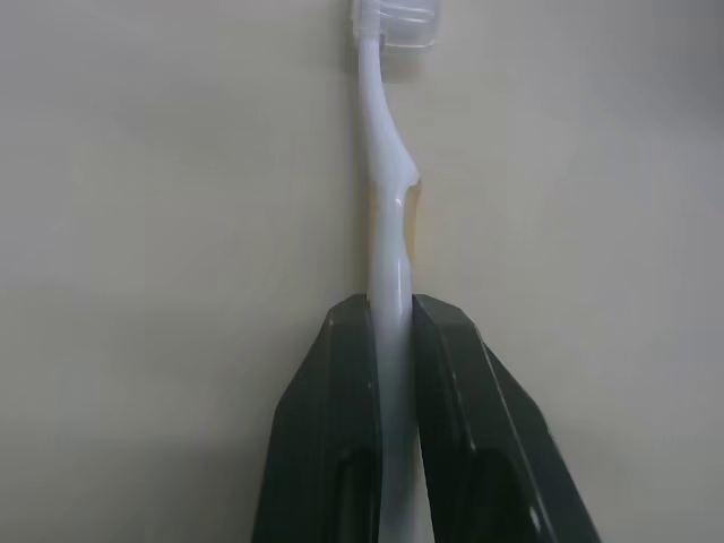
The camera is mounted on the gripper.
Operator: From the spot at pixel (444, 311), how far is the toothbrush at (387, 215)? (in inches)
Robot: Close to 1.0 inches.
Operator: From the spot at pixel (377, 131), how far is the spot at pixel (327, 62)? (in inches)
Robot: Close to 1.4 inches.
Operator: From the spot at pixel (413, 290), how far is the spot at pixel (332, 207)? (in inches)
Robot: Close to 1.1 inches.
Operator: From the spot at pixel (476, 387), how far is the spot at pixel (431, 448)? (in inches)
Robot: Close to 0.5 inches.
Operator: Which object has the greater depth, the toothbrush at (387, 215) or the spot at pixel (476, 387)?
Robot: Farther: the toothbrush at (387, 215)
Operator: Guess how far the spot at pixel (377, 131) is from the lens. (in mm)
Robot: Estimated at 102 millimeters.
